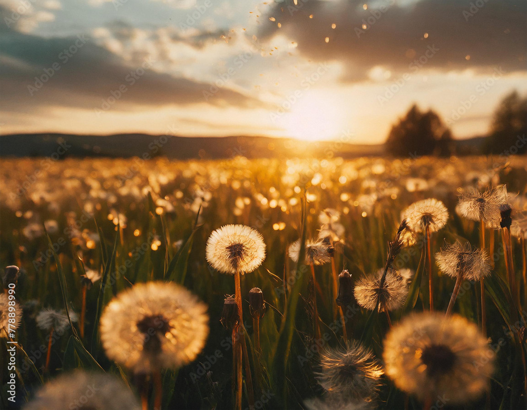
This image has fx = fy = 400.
Query: Can I get the width of the dried seed pod at (344, 289) (mm)? Roughly is fine. Tell me briefly.
Result: Maybe 9 mm.
Query: How far should the jaws open to grab the dandelion seed at (439, 357) (mm)? Roughly is fine. Tell me briefly.
Result: About 49 mm across.
Query: Longest side of the white dandelion puffball at (84, 393) — how long (mm)? Roughly is fine. Answer in a sentence.
Result: It comes to about 46 mm.
Query: How far does the dried seed pod at (344, 289) extend at its longest (mm)? Roughly is fine. Answer in a sentence.
Result: I'd put the dried seed pod at (344, 289) at 23 mm.
